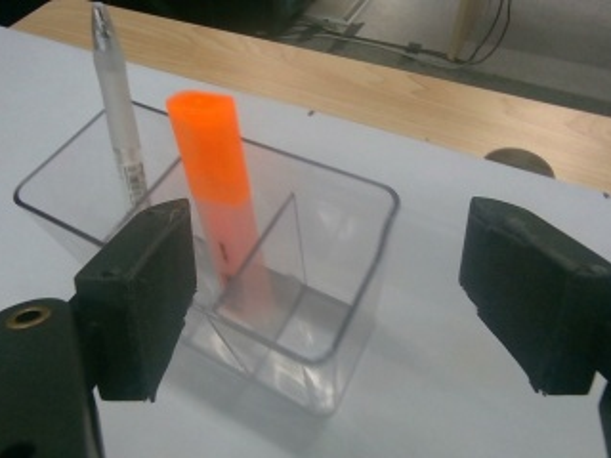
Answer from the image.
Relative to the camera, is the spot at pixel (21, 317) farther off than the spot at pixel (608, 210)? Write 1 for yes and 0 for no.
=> 0
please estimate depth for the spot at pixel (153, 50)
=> Approx. 0.417 m.
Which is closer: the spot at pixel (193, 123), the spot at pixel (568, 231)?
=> The spot at pixel (193, 123).
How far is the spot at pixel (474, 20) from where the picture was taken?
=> Approx. 1.470 m.
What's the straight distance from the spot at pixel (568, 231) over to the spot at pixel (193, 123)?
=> Approx. 0.221 m.
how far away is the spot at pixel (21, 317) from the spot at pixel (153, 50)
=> Approx. 0.416 m.
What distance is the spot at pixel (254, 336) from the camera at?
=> Approx. 0.127 m.
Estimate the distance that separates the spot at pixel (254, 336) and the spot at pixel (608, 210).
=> Approx. 0.237 m.
